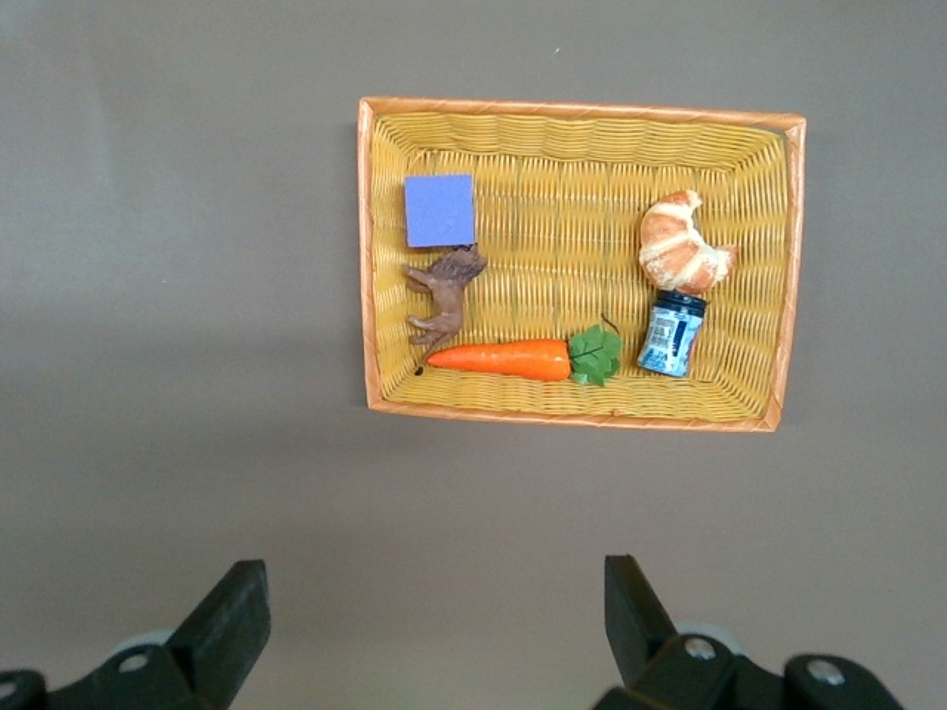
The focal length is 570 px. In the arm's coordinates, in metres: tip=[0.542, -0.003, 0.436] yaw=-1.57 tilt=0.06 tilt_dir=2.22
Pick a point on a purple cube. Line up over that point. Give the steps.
Purple cube: at (438, 200)
Where the gripper would land: (481, 353)
Gap right in the image ~ -0.035 m
Gap up in the image ~ 0.145 m
Image right, in the arm's axes = (cos(yaw), sin(yaw)) = (cos(-1.57), sin(-1.57)) = (0.001, -1.000)
Image up, in the arm's axes = (-sin(yaw), cos(yaw)) = (1.000, 0.001)
Move = gap right * image right + gap up * image up = -0.035 * (0.001, -1.000) + 0.145 * (1.000, 0.001) = (0.145, 0.035) m
Target = tip + move = (0.542, -0.003) + (0.145, 0.035) = (0.687, 0.032) m
Distance to move = sqrt(0.145**2 + 0.035**2) = 0.149 m
Lined up before the move (within 0.02 m)? 0.149 >= 0.02, so no
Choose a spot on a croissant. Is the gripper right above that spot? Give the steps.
Croissant: at (678, 262)
Where the gripper would land: (481, 353)
Gap right in the image ~ 0.184 m
Gap up in the image ~ 0.088 m
Image right, in the arm's axes = (cos(yaw), sin(yaw)) = (cos(-1.57), sin(-1.57)) = (0.001, -1.000)
Image up, in the arm's axes = (-sin(yaw), cos(yaw)) = (1.000, 0.001)
Move = gap right * image right + gap up * image up = 0.184 * (0.001, -1.000) + 0.088 * (1.000, 0.001) = (0.088, -0.184) m
Target = tip + move = (0.542, -0.003) + (0.088, -0.184) = (0.630, -0.187) m
Distance to move = sqrt(0.088**2 + (-0.184)**2) = 0.204 m
Lined up (within 0.02 m)? 0.204 >= 0.02, so no
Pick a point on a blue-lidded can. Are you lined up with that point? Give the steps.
Blue-lidded can: at (675, 314)
Where the gripper would land: (481, 353)
Gap right in the image ~ 0.184 m
Gap up in the image ~ 0.040 m
Image right, in the arm's axes = (cos(yaw), sin(yaw)) = (cos(-1.57), sin(-1.57)) = (0.001, -1.000)
Image up, in the arm's axes = (-sin(yaw), cos(yaw)) = (1.000, 0.001)
Move = gap right * image right + gap up * image up = 0.184 * (0.001, -1.000) + 0.040 * (1.000, 0.001) = (0.040, -0.184) m
Target = tip + move = (0.542, -0.003) + (0.040, -0.184) = (0.582, -0.187) m
Distance to move = sqrt(0.040**2 + (-0.184)**2) = 0.188 m
Lined up (within 0.02 m)? 0.188 >= 0.02, so no
